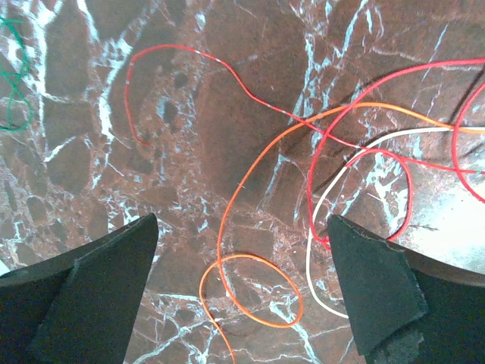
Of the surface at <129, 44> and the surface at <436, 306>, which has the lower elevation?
the surface at <129, 44>
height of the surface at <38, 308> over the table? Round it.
7 inches
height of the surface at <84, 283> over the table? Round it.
6 inches
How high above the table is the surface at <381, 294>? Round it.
4 inches
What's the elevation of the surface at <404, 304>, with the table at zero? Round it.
5 inches
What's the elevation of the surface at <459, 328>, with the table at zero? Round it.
5 inches
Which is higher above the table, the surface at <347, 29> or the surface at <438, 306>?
the surface at <438, 306>
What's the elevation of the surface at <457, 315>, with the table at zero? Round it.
5 inches
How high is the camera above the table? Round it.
8 inches
